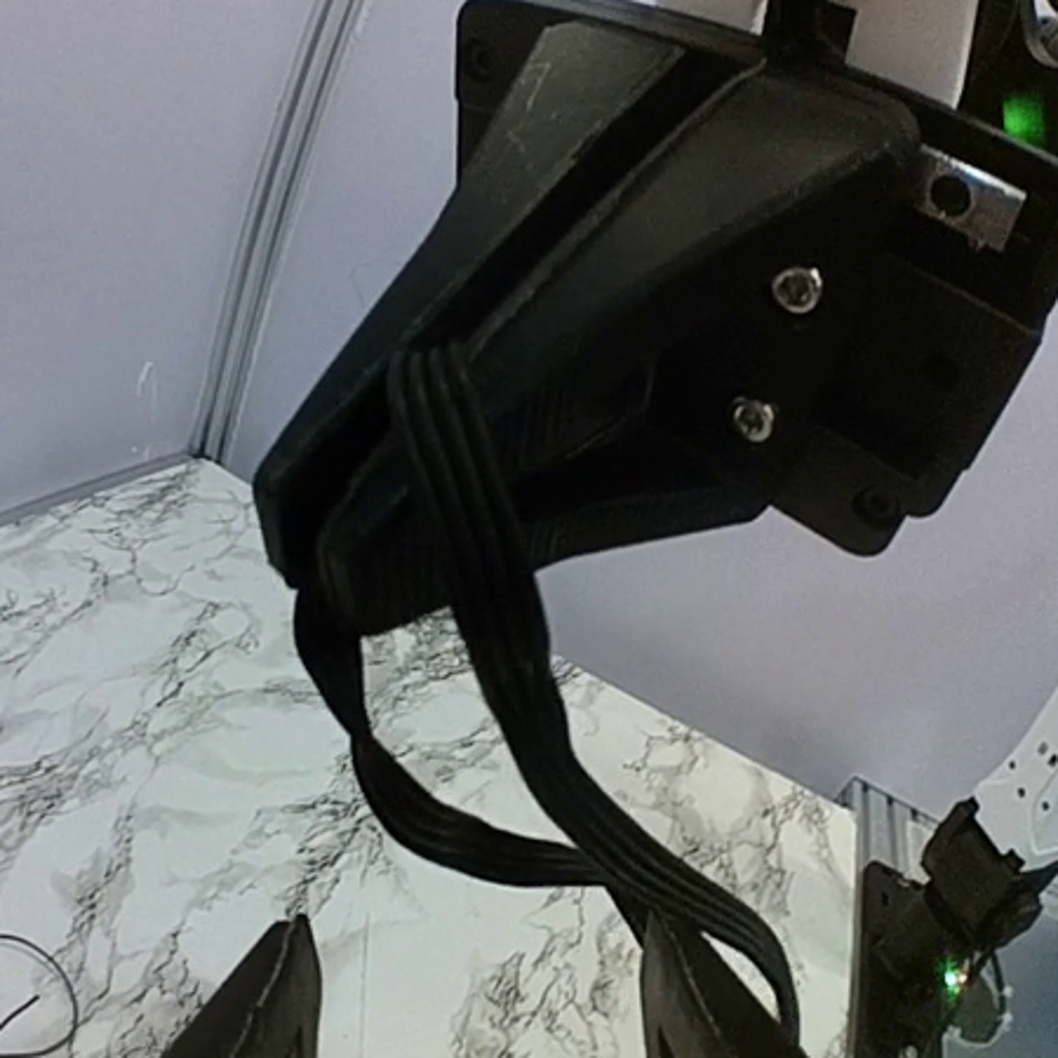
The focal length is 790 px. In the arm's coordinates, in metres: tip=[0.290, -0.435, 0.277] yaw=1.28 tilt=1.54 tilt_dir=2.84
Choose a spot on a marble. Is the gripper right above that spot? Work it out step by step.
Marble: pixel (52, 730)
Where the gripper would land: (480, 957)
Gap right in the image ~ -0.171 m
Gap up in the image ~ 0.260 m
Image right, in the arm's axes = (cos(yaw), sin(yaw)) = (cos(1.28), sin(1.28)) = (0.287, 0.958)
Image up, in the arm's axes = (-sin(yaw), cos(yaw)) = (-0.958, 0.287)
Move = gap right * image right + gap up * image up = -0.171 * (0.287, 0.958) + 0.260 * (-0.958, 0.287) = (-0.298, -0.089) m
New position = tip + move = (0.290, -0.435) + (-0.298, -0.089) = (-0.008, -0.524) m
Distance to move = sqrt((-0.298)**2 + (-0.089)**2) = 0.311 m
Lined up (within 0.02 m)? 0.311 >= 0.02, so no
